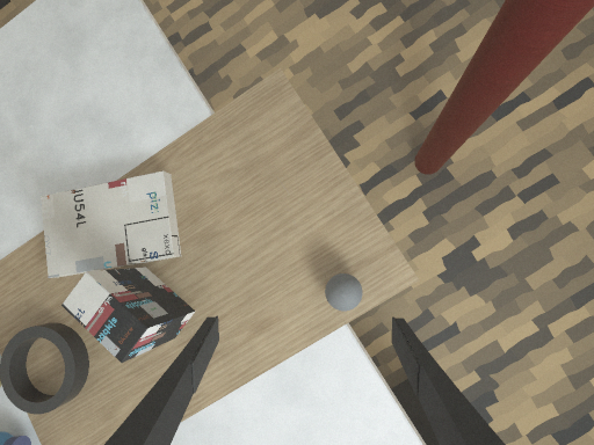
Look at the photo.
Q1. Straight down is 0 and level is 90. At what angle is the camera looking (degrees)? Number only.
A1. 10

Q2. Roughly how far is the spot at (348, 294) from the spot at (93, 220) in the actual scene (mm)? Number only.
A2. 318

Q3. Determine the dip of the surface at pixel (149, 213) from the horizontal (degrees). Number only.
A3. 0

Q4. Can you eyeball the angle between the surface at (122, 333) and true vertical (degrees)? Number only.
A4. 90

